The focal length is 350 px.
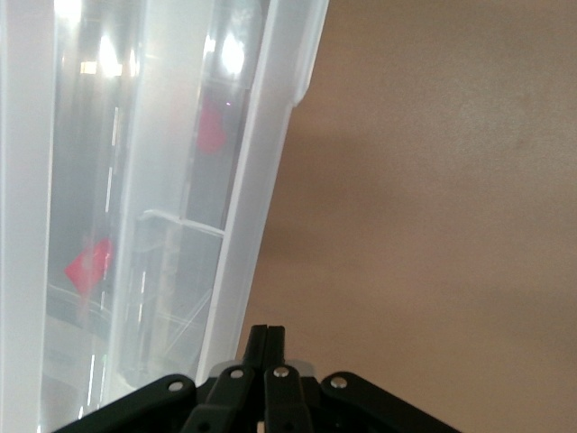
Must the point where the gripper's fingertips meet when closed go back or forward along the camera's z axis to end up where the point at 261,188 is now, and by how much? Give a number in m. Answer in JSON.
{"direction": "forward", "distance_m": 0.029}

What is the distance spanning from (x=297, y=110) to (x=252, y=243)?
0.445ft

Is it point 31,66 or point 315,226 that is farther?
point 315,226

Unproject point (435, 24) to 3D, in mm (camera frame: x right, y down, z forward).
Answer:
(105, -141, 252)

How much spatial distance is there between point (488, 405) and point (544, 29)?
0.31 m

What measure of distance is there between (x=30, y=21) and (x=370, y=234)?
0.26 meters

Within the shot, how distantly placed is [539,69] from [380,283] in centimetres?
20.0

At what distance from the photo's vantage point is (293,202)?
0.31 m

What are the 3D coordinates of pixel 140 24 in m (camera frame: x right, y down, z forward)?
(-0.107, -0.137, 0.245)

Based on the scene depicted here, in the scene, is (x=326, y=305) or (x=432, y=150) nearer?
(x=432, y=150)

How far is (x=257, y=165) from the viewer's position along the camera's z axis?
180mm

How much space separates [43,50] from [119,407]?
0.19 meters

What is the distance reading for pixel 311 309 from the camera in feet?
1.07

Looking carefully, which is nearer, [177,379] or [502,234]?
[177,379]

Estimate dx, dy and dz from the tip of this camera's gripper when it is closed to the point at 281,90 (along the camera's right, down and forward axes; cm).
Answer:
(0.6, -12.4, 1.3)

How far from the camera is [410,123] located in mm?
272

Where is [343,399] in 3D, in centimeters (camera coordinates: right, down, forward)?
(1.5, 5.3, 10.2)

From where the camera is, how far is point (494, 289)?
28.7 centimetres

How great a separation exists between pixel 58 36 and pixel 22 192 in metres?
0.10

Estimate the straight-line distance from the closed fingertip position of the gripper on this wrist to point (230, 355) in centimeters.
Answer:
7.5

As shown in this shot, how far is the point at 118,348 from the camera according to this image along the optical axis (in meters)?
0.28

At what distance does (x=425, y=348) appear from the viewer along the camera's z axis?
0.31 meters

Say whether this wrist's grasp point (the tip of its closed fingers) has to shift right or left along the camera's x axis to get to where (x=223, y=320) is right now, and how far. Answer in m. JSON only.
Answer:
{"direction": "left", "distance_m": 0.029}

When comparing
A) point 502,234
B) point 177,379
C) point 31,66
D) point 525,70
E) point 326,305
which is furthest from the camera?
point 326,305

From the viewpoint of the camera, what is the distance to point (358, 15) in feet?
0.86

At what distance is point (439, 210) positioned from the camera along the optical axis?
11.11 inches

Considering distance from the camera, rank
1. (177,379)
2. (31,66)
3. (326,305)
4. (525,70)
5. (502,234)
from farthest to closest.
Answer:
1. (326,305)
2. (502,234)
3. (525,70)
4. (31,66)
5. (177,379)
